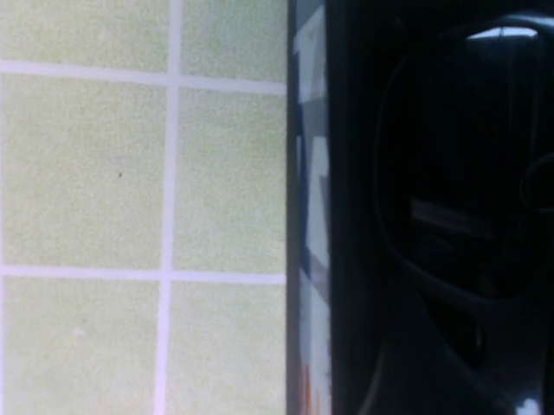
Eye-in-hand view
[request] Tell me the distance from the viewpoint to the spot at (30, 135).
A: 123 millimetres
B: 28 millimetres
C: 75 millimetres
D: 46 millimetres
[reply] A: 123 millimetres
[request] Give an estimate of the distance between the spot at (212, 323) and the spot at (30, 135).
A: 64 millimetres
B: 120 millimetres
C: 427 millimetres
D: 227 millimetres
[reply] A: 64 millimetres
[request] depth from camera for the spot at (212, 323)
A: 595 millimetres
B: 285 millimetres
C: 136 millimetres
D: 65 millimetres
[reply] C: 136 millimetres
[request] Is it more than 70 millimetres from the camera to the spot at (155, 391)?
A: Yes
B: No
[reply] A: Yes
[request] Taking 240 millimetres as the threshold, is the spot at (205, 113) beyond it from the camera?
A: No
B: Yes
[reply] A: No
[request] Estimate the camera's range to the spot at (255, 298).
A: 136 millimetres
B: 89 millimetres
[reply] A: 136 millimetres
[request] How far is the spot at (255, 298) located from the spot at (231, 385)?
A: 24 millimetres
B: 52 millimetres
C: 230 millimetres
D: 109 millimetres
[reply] A: 24 millimetres
